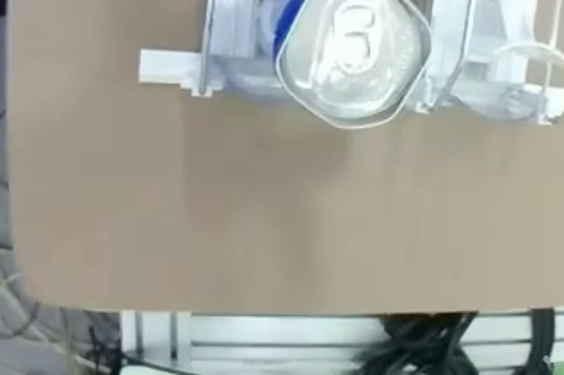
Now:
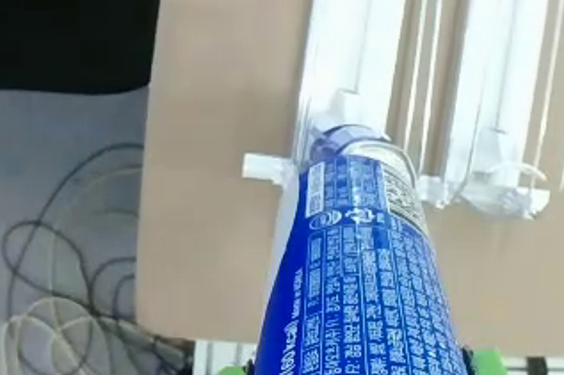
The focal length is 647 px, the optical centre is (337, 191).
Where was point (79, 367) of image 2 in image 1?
[29, 322]
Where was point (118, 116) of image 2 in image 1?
hidden
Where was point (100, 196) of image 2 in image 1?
hidden
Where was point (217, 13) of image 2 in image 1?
out of view
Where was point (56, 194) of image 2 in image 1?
out of view
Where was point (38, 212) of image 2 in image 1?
out of view
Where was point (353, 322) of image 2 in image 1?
moved
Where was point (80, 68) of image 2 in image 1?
out of view
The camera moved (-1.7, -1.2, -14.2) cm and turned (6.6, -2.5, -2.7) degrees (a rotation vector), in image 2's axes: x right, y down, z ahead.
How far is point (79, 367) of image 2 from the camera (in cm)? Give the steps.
In image 1: (29, 322)
Lens distortion: too large to triangulate
Depth by eye ≈ 142.3 cm
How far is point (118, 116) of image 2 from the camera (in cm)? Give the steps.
In image 1: hidden, so can't triangulate
Depth by eye ≈ 134.0 cm
